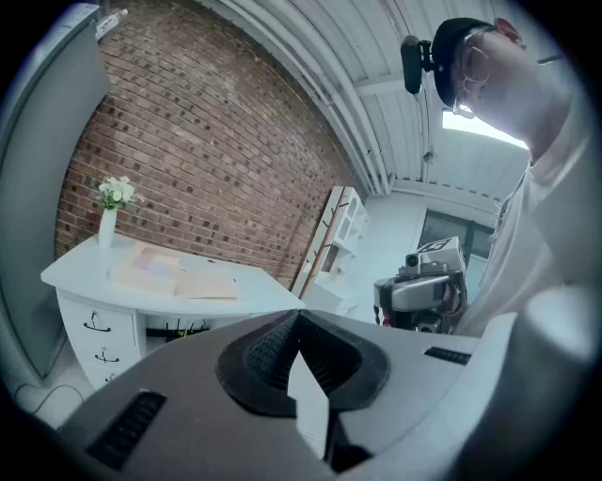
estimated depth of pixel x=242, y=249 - 115.4 cm
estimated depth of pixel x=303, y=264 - 166.7 cm
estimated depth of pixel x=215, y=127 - 73.3 cm
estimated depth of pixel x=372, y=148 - 151.6 cm
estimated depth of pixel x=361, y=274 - 221.5 cm
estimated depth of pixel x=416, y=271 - 17.1 cm
